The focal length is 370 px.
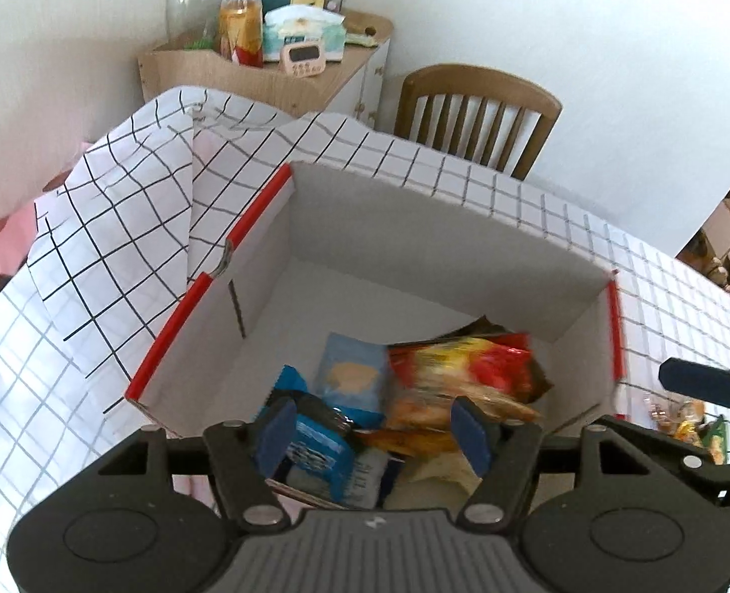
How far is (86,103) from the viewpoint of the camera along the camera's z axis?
0.394 meters

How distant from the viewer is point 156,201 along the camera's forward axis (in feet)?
1.129

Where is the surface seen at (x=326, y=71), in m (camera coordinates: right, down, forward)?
(-0.069, -0.397, 0.575)

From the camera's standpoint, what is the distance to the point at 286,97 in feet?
1.590

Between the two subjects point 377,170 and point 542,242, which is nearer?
point 542,242

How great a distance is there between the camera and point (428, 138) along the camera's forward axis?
859 mm

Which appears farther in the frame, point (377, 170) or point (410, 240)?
point (377, 170)

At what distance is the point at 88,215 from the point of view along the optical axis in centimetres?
30.5

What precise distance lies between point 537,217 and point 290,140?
33.6cm

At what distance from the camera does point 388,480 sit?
0.232 meters

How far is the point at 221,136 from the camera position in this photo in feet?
1.336

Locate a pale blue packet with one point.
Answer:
(351,377)

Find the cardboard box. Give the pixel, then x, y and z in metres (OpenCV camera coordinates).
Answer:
(569, 286), at (0.167, -0.009, 0.276)

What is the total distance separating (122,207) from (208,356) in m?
0.218

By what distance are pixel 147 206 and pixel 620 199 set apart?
1.332 m

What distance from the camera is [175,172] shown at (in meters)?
0.361

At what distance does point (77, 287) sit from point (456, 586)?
0.370 m

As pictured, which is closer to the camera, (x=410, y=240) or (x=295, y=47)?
(x=410, y=240)

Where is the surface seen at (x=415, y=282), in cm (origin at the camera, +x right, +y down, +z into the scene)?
(4.4, -1.3, 33.0)
